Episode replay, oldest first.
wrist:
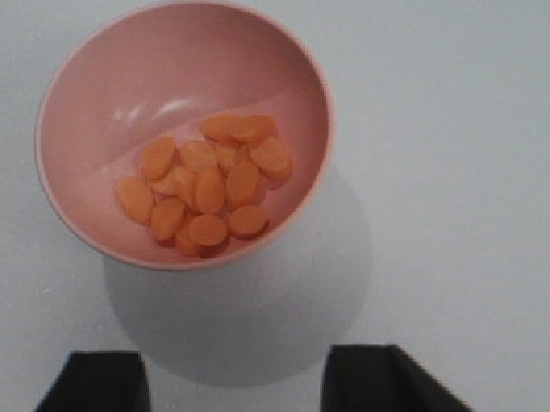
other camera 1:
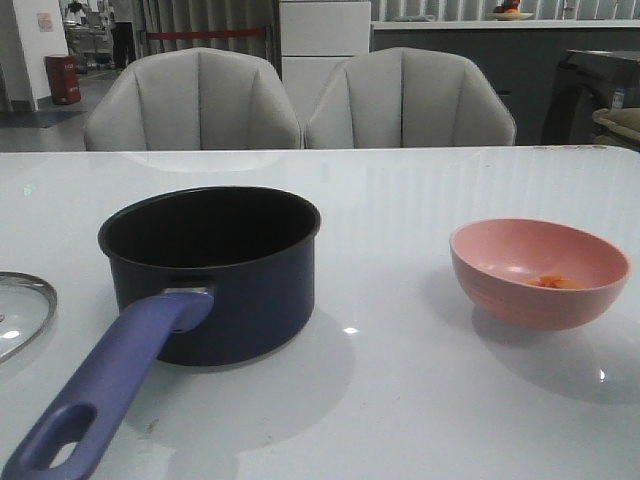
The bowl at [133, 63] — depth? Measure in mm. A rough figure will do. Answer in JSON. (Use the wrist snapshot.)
{"estimate_mm": 328}

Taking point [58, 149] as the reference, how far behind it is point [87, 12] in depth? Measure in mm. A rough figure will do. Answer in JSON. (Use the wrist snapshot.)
{"estimate_mm": 72}

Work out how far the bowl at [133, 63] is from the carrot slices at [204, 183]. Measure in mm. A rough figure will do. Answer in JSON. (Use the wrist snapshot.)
{"estimate_mm": 72}

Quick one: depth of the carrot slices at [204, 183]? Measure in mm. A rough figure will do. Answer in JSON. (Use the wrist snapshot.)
{"estimate_mm": 321}

